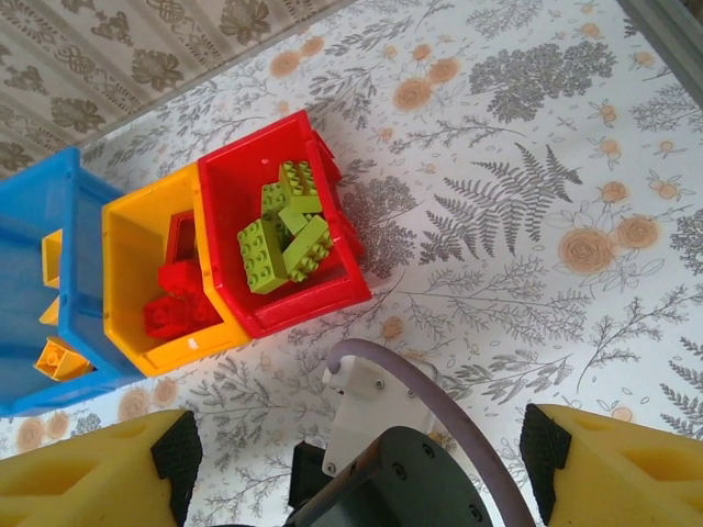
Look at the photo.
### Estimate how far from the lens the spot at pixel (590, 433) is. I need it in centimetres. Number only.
7

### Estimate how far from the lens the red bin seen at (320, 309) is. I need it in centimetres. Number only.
38

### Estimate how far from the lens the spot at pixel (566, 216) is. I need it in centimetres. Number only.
37

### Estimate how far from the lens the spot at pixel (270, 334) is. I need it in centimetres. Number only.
39

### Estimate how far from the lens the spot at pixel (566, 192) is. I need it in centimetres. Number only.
37

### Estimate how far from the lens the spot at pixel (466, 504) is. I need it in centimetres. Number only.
16

